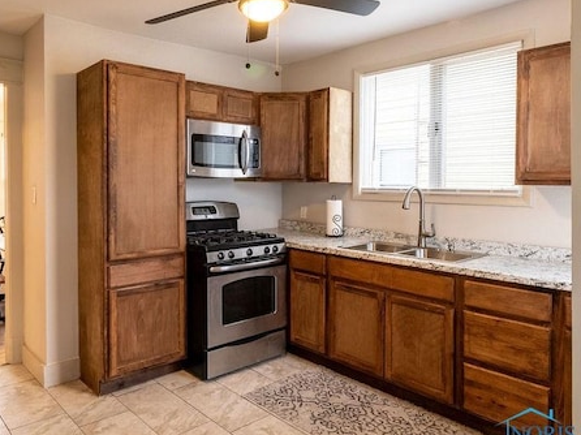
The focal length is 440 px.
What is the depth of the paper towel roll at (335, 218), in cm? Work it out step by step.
Edge pixels: (334, 198), (334, 237)
True span ≈ 34.1 cm
Span in the image = 237 - 198 = 39 px
Distance from the camera = focal length * true span / span in the image = 440 * 34.1 / 39 = 384.7 cm
